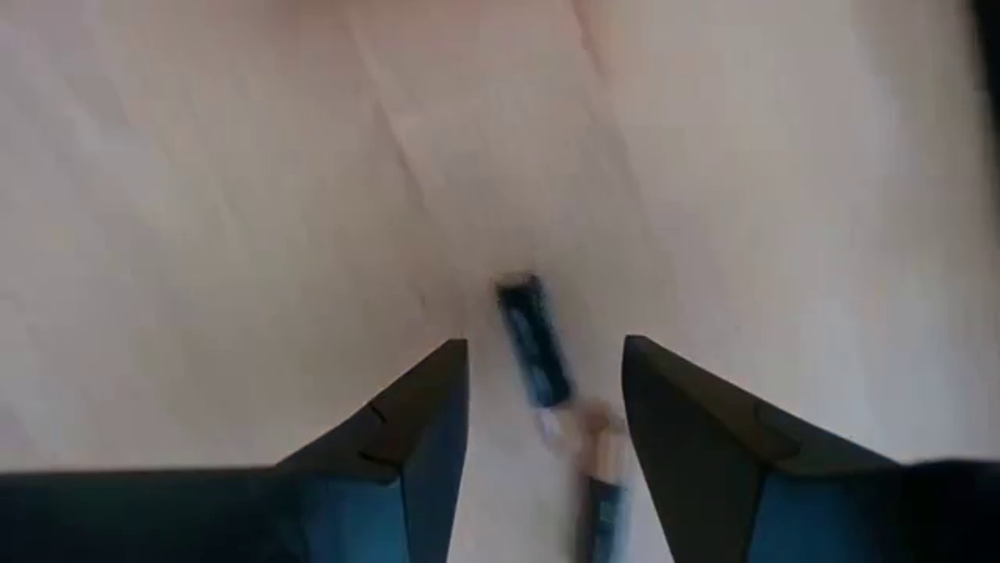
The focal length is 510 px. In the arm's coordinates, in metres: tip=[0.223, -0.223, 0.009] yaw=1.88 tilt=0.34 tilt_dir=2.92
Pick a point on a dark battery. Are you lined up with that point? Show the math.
Dark battery: pixel (532, 335)
Where the gripper would land: (535, 355)
Gap right in the image ≈ -0.001 m
Gap up in the image ≈ 0.004 m
Image right, in the arm's axes = (cos(yaw), sin(yaw)) = (cos(1.88), sin(1.88)) = (-0.304, 0.953)
Image up, in the arm's axes = (-sin(yaw), cos(yaw)) = (-0.953, -0.304)
Move = gap right * image right + gap up * image up = -0.001 * (-0.304, 0.953) + 0.004 * (-0.953, -0.304) = (-0.004, -0.002) m
Goal = tip + move = (0.223, -0.223) + (-0.004, -0.002) = (0.219, -0.225) m
Length of the move = sqrt((-0.004)^2 + (-0.002)^2) = 0.004 m
Lined up (within 0.02 m)? 0.004 < 0.02, so yes
